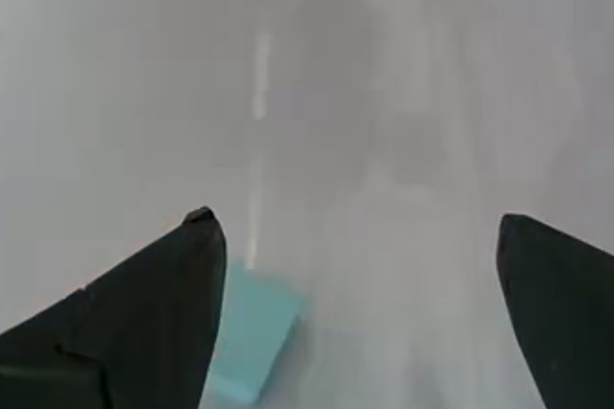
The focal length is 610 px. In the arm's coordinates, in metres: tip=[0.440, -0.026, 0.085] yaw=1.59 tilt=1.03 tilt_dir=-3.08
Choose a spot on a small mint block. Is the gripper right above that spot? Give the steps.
Small mint block: at (251, 338)
Going straight down, the gripper lands at: (365, 357)
Gap right in the image ≈ -0.028 m
Gap up in the image ≈ 0.001 m
Image right, in the arm's axes = (cos(yaw), sin(yaw)) = (cos(1.59), sin(1.59)) = (-0.019, 1.000)
Image up, in the arm's axes = (-sin(yaw), cos(yaw)) = (-1.000, -0.019)
Move = gap right × image right + gap up × image up = -0.028 × (-0.019, 1.000) + 0.001 × (-1.000, -0.019) = (0.000, -0.028) m
New position = tip + move = (0.440, -0.026) + (0.000, -0.028) = (0.440, -0.054) m
Length of the move = √(0.000² + (-0.028)²) = 0.028 m
Lined up (within 0.02 m)? 0.028 ≥ 0.02, so no
